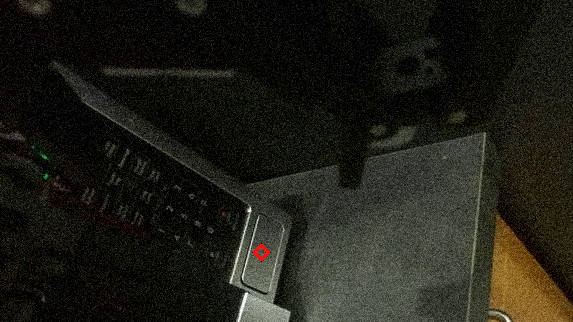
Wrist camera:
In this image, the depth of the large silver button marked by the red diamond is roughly 392 mm.
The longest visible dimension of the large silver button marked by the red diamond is 66 mm.
